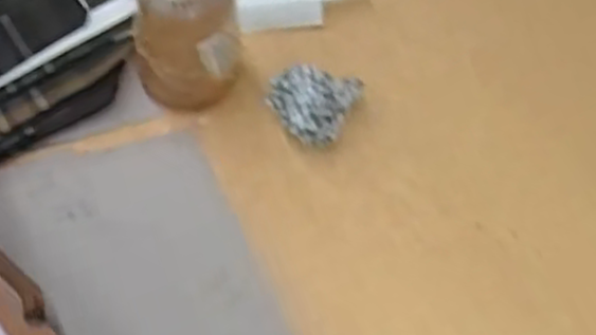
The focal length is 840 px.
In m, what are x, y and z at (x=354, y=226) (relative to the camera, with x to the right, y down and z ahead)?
(0.035, 0.037, 0.522)

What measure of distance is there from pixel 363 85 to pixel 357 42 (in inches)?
1.59

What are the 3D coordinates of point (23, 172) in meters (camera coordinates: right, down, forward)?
(-0.170, 0.003, 0.519)

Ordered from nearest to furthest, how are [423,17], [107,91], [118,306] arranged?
[118,306], [107,91], [423,17]

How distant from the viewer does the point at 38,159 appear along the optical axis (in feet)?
1.72

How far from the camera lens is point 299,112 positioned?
518mm

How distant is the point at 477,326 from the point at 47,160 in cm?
28.3

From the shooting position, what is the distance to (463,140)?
55.2 centimetres

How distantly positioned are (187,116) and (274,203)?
3.23 inches

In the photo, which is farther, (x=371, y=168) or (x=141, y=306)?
(x=371, y=168)

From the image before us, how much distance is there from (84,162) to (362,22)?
213 millimetres

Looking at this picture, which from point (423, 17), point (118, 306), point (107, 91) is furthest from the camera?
point (423, 17)

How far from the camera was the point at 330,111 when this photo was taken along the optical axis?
0.52 metres

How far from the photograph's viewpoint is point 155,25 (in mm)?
486

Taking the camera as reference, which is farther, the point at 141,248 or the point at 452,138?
the point at 452,138

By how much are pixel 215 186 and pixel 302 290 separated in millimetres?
85

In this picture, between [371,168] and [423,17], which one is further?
[423,17]

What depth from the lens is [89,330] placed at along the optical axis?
48.0cm

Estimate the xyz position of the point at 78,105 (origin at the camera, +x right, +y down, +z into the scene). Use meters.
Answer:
(-0.140, -0.040, 0.533)

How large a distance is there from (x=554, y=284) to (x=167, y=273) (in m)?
0.23

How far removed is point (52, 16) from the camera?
545 mm

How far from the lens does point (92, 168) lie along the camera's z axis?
522mm

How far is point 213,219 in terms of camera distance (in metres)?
0.51
